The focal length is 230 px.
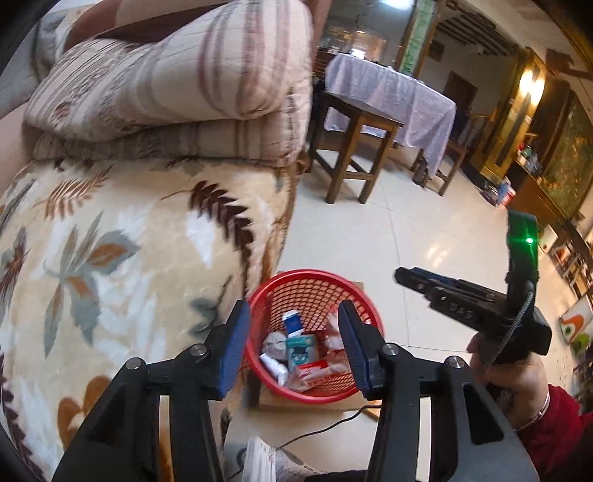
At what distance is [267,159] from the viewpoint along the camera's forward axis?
346 millimetres

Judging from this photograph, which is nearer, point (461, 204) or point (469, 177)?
point (461, 204)

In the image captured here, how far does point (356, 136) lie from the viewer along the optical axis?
33.90 inches

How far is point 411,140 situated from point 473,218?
0.903m

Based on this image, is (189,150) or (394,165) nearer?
(189,150)

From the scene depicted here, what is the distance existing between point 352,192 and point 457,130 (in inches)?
170.93

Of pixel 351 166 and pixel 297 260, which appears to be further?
pixel 351 166

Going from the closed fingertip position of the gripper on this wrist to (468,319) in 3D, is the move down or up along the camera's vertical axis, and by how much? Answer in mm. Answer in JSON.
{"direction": "down", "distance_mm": 19}

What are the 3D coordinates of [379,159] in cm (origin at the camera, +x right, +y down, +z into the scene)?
(40.9, -42.2, 99.3)

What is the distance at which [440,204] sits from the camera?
1508 millimetres

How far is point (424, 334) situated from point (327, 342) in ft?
1.798

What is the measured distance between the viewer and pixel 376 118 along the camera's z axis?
31.65 inches

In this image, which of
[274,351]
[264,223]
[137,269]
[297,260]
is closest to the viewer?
[137,269]

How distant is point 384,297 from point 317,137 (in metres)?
0.877

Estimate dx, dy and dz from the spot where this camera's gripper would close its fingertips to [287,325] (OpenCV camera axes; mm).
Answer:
(-15, 112, 281)

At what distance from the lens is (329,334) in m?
0.374

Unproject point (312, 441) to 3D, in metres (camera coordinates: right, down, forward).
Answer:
(0.043, 0.477, 0.408)

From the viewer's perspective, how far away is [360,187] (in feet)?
4.275

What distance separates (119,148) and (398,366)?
50.6 centimetres

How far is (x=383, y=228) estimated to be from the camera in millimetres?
1071

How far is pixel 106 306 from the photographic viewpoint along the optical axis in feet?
0.493

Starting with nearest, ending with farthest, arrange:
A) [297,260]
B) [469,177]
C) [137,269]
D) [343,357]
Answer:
[137,269], [343,357], [297,260], [469,177]

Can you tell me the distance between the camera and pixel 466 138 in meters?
3.282

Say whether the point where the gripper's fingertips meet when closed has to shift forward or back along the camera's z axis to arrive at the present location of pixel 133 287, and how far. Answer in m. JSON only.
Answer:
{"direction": "forward", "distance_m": 0.042}

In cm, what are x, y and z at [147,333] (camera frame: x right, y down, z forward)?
(-12.5, 7.3, 15.4)

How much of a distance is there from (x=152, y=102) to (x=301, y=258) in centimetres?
69.1

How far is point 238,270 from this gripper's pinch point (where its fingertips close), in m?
0.134
